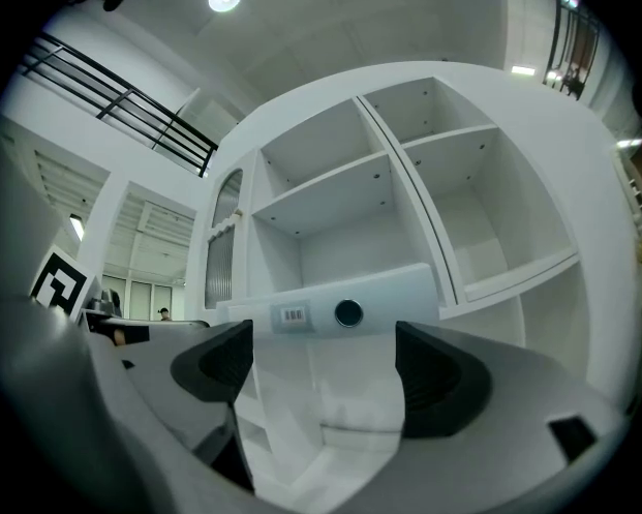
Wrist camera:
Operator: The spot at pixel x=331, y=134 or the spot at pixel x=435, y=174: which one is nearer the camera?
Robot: spot at pixel x=435, y=174
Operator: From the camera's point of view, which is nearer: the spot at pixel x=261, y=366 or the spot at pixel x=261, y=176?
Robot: spot at pixel x=261, y=366
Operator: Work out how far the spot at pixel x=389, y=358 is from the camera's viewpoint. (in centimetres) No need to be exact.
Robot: 40
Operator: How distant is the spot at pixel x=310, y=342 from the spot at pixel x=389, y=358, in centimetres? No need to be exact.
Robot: 26
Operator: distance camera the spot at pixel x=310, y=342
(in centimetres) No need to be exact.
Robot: 51
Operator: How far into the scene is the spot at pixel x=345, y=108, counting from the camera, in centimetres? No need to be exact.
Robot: 40
